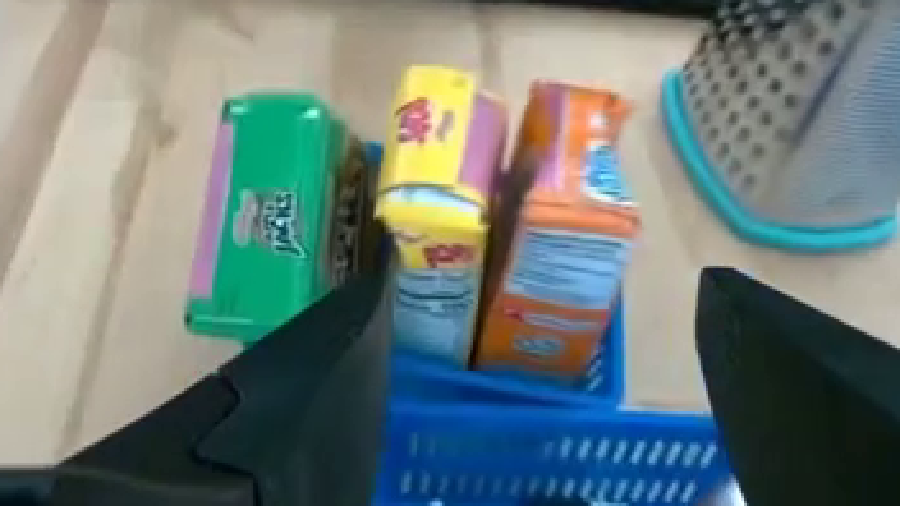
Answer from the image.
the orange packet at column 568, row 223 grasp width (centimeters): 4.5
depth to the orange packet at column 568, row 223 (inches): 10.4
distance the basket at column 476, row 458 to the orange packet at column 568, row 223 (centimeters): 10.2
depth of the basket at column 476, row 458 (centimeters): 30.4
